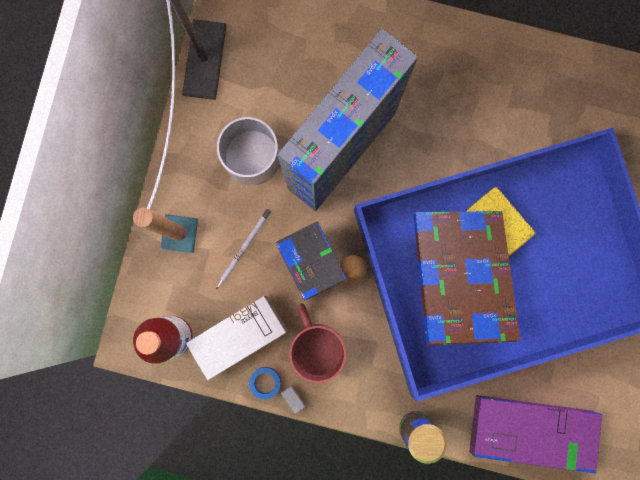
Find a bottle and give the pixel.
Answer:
[162, 339]

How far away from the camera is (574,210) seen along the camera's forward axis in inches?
47.84

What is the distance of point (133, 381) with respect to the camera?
2054mm

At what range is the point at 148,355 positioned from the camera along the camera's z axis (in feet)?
3.48

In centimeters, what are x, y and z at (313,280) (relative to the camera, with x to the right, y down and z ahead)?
(-0.9, 5.4, 103.1)

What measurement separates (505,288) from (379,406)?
0.27 metres

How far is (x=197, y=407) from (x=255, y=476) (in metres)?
0.24

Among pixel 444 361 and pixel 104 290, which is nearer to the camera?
pixel 444 361

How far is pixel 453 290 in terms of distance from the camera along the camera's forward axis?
1.11 metres

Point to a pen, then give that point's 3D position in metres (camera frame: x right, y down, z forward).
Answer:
[244, 247], at (-0.118, 0.012, 1.206)

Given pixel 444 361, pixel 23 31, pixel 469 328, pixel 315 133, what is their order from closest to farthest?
1. pixel 315 133
2. pixel 469 328
3. pixel 444 361
4. pixel 23 31

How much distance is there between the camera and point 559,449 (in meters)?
1.15

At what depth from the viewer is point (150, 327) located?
3.491 ft

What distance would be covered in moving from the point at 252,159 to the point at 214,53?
0.18 metres

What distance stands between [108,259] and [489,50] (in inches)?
28.39

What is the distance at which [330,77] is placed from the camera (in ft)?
4.05

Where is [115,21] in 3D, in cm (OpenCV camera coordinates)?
(-28.1, -30.0, 106.5)

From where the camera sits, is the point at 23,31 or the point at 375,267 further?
the point at 23,31

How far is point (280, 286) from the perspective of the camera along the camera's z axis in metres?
1.21
